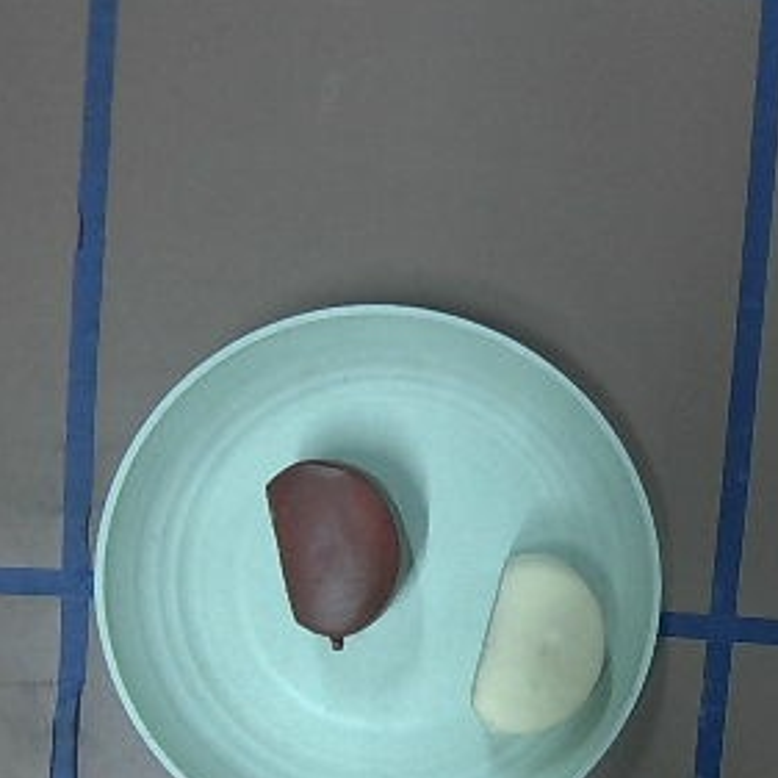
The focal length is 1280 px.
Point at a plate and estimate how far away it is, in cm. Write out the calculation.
Location: (353, 754)
Edge pixels: (98, 584), (660, 584)
Apparent size = 660 - 98 = 562 px
Physical size: about 20.1 cm
Depth = focal length * physical size / apparent size = 1280 * 20.1 / 562 = 45.8 cm
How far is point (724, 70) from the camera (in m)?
0.472
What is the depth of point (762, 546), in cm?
48.8
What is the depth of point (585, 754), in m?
0.470
